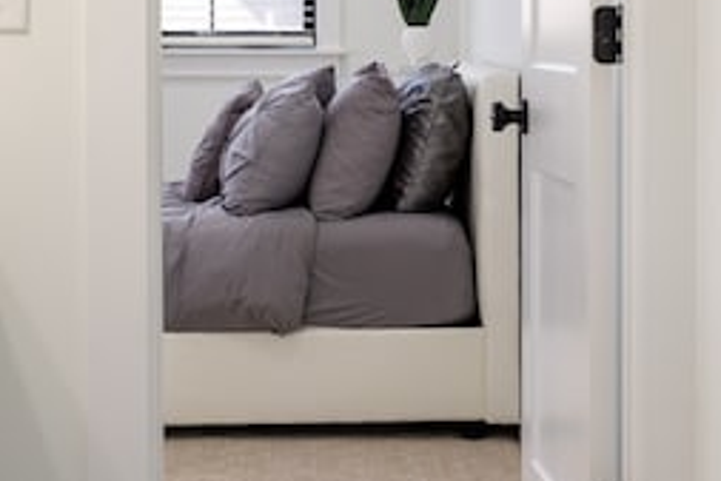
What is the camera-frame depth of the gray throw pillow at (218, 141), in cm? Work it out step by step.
Edge pixels: (250, 82), (195, 203)
Physical span across the line of sight ≈ 38.8 cm
Span in pixels = √((250 − 195)² + (203 − 82)²) = 133 px
Focal length ≈ 1780 px
Depth = focal length × physical span ÷ span in pixels = 1780 × 38.8 ÷ 133 = 519.3 cm
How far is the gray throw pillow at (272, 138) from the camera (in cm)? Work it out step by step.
Edge pixels: (295, 78), (253, 214)
Physical span across the line of sight ≈ 38.4 cm
Span in pixels = √((295 − 253)² + (214 − 78)²) = 142 px
Depth = focal length × physical span ÷ span in pixels = 1780 × 38.4 ÷ 142 = 481.4 cm
